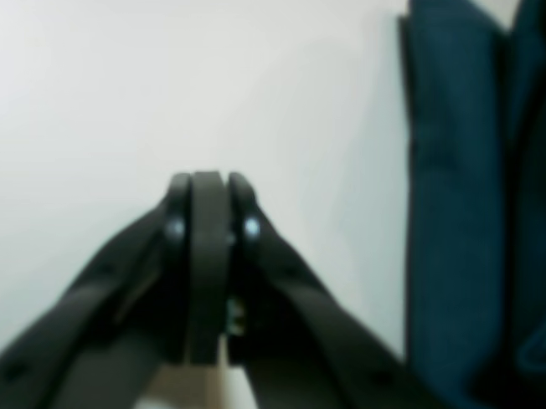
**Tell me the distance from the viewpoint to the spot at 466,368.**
17.9 centimeters

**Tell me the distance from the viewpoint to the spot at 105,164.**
12.0 centimeters

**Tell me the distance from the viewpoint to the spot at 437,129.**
19.1 centimeters

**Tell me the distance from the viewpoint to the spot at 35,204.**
10.8 centimeters

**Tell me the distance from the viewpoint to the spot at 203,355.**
10.1 centimeters

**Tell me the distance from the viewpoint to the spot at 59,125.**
11.5 centimeters

